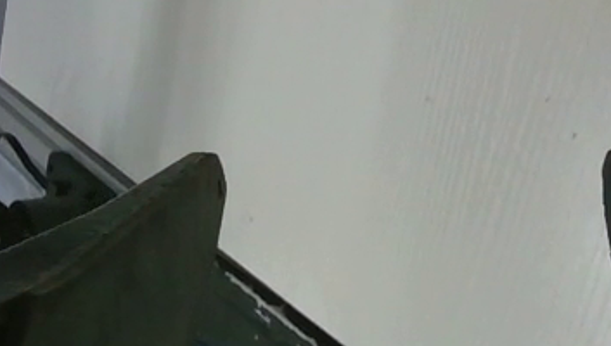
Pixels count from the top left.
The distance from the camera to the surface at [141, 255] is 0.111 m.
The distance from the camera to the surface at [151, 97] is 0.585 m.
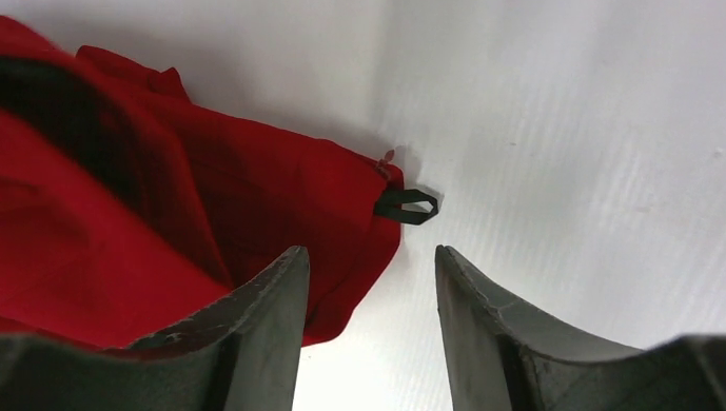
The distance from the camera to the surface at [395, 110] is 0.218 m.
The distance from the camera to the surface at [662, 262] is 0.189 m.
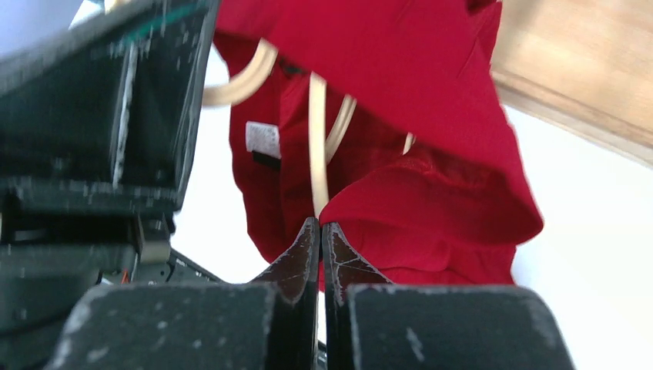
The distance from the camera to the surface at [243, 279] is 0.471 m.
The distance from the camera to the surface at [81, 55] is 0.102 m.
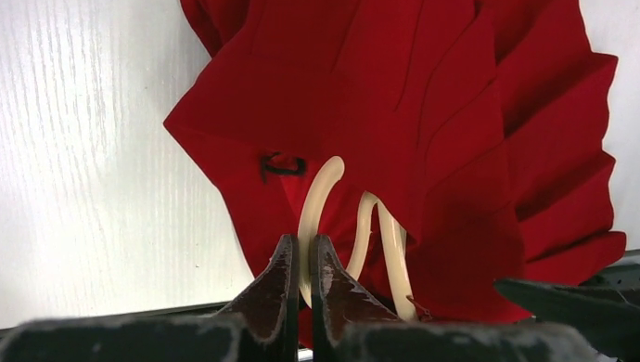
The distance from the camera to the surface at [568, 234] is 0.403 m.
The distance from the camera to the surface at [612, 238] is 0.411 m.
